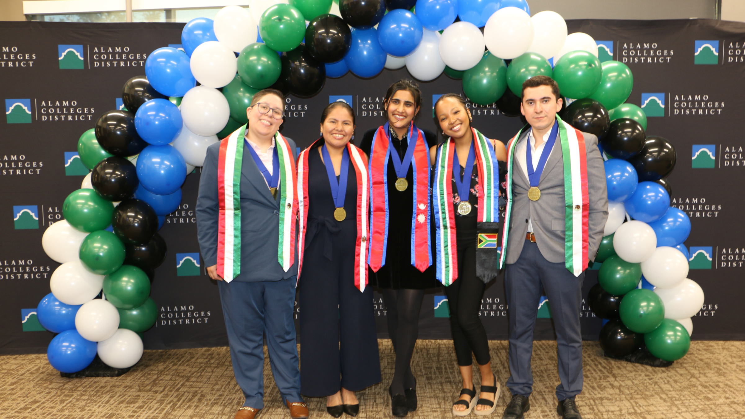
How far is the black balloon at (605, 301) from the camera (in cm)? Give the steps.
Edge pixels: (587, 294), (618, 311)
Physical span ≈ 25.4 cm
Span in pixels = √((618 - 587)² + (311 - 294)²) = 35 px
Focal length ≈ 460 px
Distance from the camera = focal length · physical span / span in pixels = 460 · 25.4 / 35 = 333.8 cm
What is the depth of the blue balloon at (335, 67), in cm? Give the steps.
Edge pixels: (325, 74), (348, 68)
Physical span ≈ 16.0 cm
Span in pixels = √((348 - 325)² + (74 - 68)²) = 24 px
Distance from the camera = focal length · physical span / span in pixels = 460 · 16.0 / 24 = 306.7 cm
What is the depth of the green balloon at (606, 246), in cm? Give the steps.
Edge pixels: (612, 233), (602, 262)
Physical span ≈ 21.9 cm
Span in pixels = √((612 - 602)² + (262 - 233)²) = 31 px
Distance from the camera = focal length · physical span / span in pixels = 460 · 21.9 / 31 = 325.0 cm
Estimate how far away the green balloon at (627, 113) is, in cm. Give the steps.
Edge pixels: (608, 111), (647, 123)
Physical span ≈ 27.9 cm
Span in pixels = √((647 - 608)² + (123 - 111)²) = 41 px
Distance from the camera = focal length · physical span / span in pixels = 460 · 27.9 / 41 = 313.0 cm
